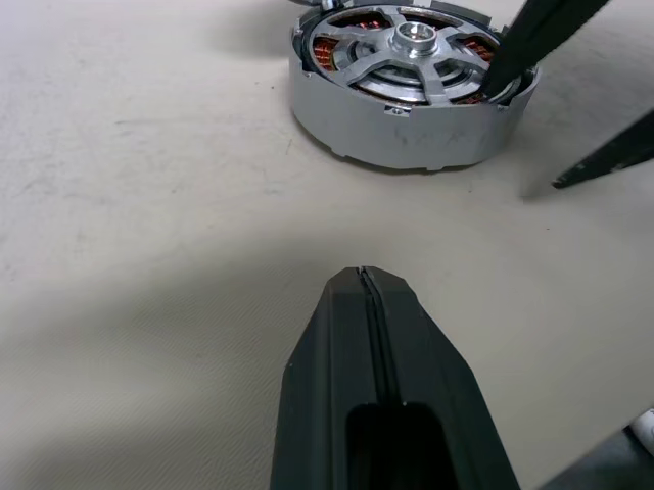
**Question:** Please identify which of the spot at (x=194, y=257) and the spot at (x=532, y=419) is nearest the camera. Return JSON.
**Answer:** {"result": "spot at (x=532, y=419)"}

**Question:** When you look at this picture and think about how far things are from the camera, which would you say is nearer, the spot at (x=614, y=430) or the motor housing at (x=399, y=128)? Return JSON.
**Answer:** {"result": "spot at (x=614, y=430)"}

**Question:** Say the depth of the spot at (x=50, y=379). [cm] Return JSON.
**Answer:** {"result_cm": 9.7}

